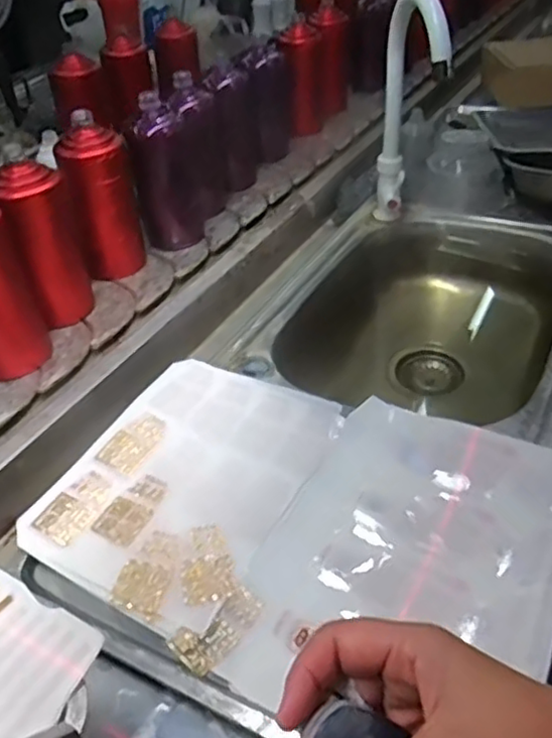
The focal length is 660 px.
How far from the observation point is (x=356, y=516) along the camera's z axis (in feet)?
1.75

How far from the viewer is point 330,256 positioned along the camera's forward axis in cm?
89.0

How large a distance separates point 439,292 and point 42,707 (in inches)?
26.32

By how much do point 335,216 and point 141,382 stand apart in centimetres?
48.4

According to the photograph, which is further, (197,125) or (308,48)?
(308,48)

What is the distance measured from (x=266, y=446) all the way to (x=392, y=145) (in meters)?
0.49

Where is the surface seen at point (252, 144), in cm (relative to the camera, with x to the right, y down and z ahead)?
(-3.7, -35.4, 103.4)

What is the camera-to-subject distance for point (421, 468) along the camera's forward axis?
1.798ft

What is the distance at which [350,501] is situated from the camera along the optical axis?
54.5cm

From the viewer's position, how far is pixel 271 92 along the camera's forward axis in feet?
3.42

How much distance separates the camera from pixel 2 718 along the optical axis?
37.9 centimetres

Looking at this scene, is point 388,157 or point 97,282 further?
point 388,157

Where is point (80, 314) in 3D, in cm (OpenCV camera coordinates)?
(-22.2, -6.3, 75.2)

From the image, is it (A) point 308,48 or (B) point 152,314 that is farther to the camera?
(A) point 308,48

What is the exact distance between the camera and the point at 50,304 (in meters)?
0.72

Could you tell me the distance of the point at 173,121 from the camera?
79.2 centimetres

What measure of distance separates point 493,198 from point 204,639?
0.76 meters

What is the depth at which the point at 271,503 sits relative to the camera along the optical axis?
550 millimetres

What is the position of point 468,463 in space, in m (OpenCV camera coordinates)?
(0.156, 0.076, 0.536)

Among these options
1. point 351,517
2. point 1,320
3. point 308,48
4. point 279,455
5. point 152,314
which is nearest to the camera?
point 351,517

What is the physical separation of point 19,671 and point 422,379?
0.56 metres

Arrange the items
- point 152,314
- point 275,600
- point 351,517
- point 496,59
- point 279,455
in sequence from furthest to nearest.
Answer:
point 496,59 > point 152,314 > point 279,455 > point 351,517 > point 275,600

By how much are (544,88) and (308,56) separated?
0.53m
